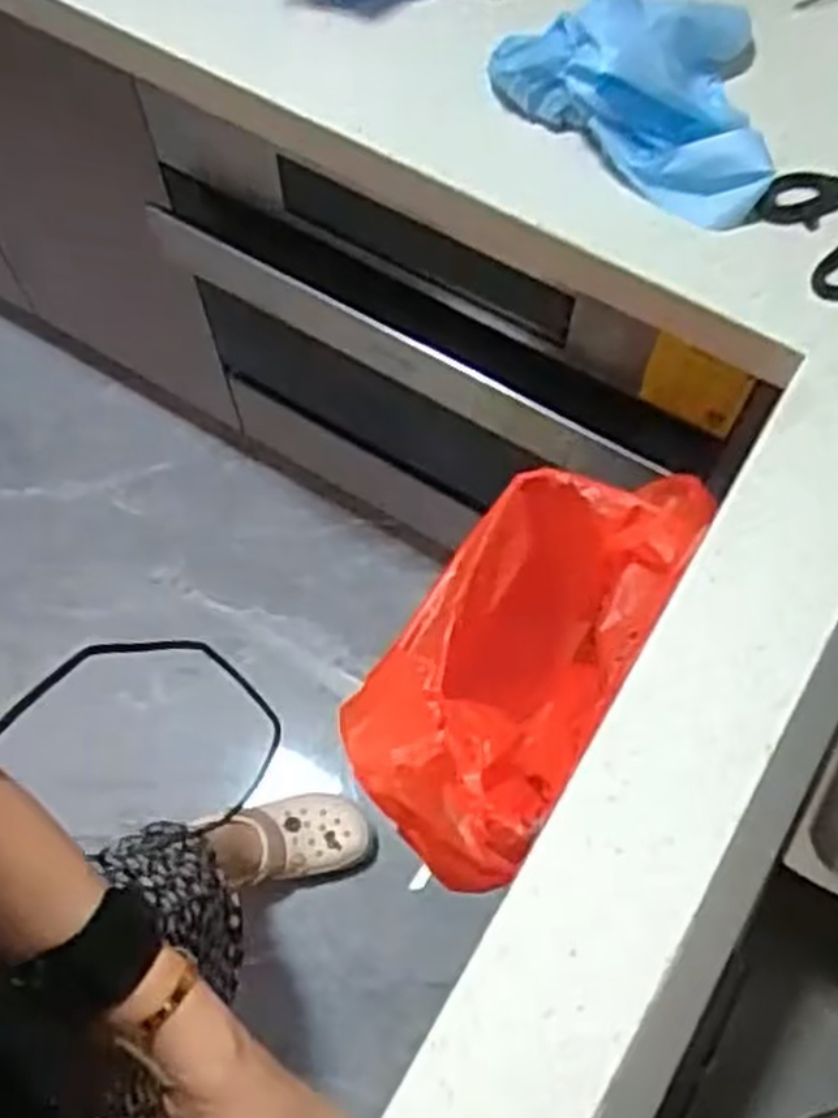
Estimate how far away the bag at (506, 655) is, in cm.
79.9
